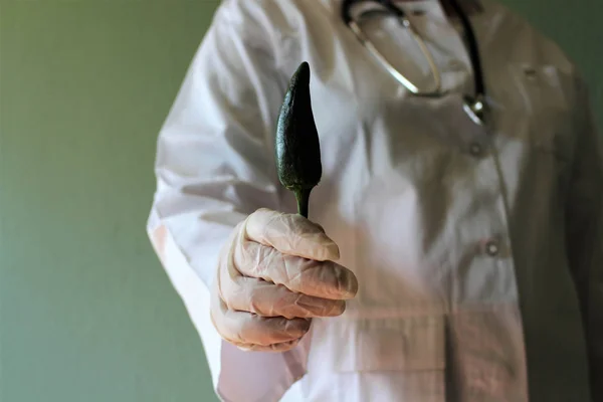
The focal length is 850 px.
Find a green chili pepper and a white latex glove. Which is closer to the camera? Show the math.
Green chili pepper: pixel (297, 142), depth ~ 50.6 cm
White latex glove: pixel (276, 281), depth ~ 57.1 cm
Compare the depths: 50.6 < 57.1
Closer to the camera: green chili pepper
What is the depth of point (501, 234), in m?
0.726
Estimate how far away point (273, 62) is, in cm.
75.6
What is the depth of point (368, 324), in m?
0.691
